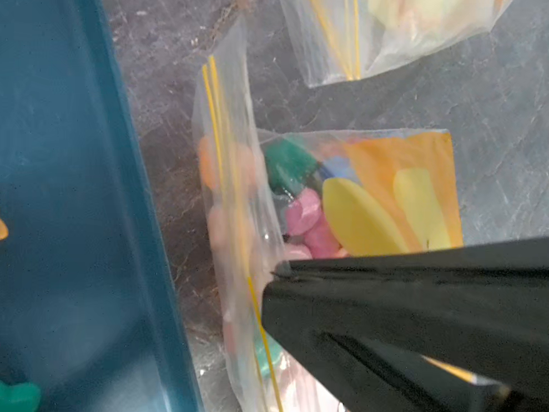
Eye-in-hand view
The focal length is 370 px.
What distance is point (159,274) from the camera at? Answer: 0.16 meters
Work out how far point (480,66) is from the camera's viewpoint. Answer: 0.36 meters
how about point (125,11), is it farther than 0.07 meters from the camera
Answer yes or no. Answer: yes
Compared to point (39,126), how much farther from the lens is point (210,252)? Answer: 0.05 meters
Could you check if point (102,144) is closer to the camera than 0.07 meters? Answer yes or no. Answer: no
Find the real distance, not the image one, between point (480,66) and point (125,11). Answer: 0.30 meters
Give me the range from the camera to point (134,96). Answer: 0.16 meters
